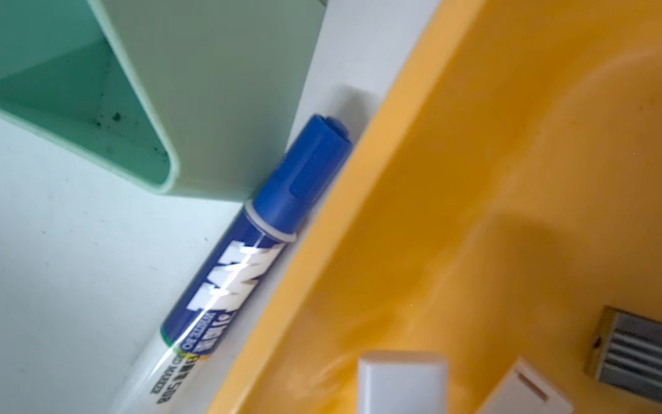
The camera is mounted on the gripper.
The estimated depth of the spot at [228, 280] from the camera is 13.5cm.
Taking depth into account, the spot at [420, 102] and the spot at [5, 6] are 13.4cm apart.
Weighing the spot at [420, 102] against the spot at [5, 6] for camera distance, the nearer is the spot at [420, 102].
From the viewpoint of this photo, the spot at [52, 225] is 18.4cm away.
